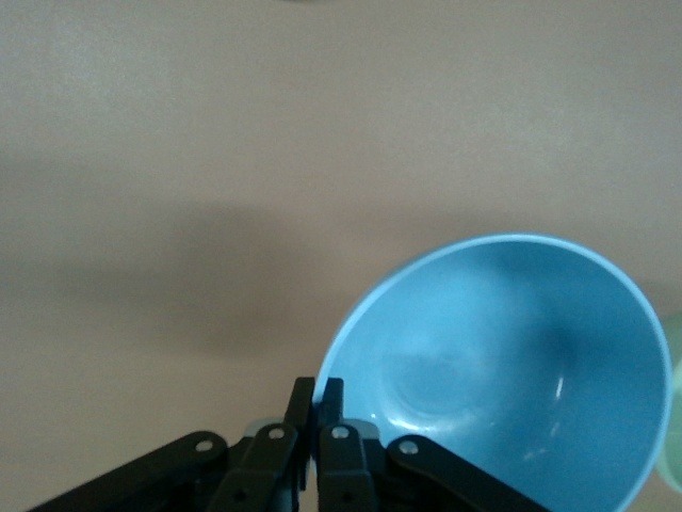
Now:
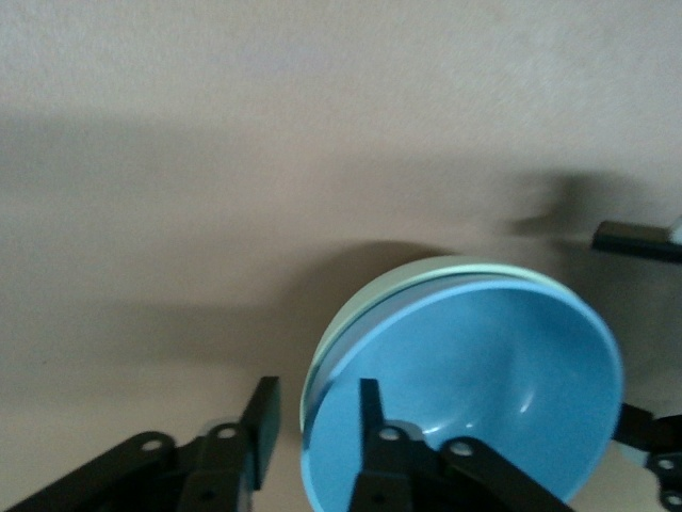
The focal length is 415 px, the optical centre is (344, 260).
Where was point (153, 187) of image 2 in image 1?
[373, 262]
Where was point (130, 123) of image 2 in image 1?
[370, 233]
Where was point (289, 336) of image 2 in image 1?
hidden
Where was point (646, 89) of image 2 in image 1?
[597, 225]
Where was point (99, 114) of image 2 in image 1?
[357, 229]
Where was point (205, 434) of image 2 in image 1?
on the gripper
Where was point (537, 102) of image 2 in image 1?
[549, 229]
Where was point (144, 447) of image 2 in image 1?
on the gripper
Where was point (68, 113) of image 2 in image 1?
[344, 228]
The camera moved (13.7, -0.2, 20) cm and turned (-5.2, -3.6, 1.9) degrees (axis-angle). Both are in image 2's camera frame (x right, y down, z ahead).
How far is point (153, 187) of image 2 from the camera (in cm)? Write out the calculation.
Match in image 1: (373, 262)
Lens distortion: small
Without the rotation = (373, 262) rotated by (5.2, 3.6, -1.9) degrees = (399, 223)
Shift in x = 399 - 153 = 246 px
Pixels from centre = 399 - 344 = 55 px
Depth = (focal length * move right - pixels from centre * move ahead) / shift = (415 * 13.7 - 55 * 20) / 246 = (5685.5 - 1100) / 246 = 4585.5 / 246 = 18.6 cm
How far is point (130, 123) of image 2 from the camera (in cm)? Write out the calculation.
Match in image 1: (370, 233)
Lens distortion: small
Without the rotation = (370, 233) rotated by (5.2, 3.6, -1.9) degrees = (395, 193)
Shift in x = 395 - 130 = 265 px
Pixels from centre = 395 - 344 = 51 px
Depth = (focal length * move right - pixels from centre * move ahead) / shift = (415 * 13.7 - 51 * 20) / 265 = (5685.5 - 1020) / 265 = 4665.5 / 265 = 17.6 cm
